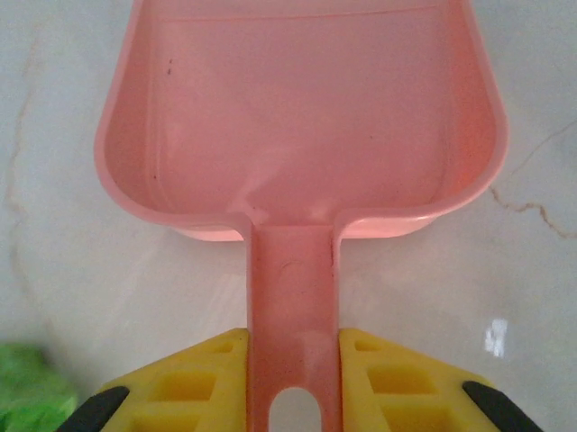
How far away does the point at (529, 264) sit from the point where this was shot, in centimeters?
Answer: 13.2 cm
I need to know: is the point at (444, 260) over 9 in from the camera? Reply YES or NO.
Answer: NO
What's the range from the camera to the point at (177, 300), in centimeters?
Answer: 13.8 cm
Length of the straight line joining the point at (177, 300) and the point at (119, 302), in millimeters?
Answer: 23 mm
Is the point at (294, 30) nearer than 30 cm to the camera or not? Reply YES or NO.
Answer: YES
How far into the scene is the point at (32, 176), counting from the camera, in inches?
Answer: 6.3 in
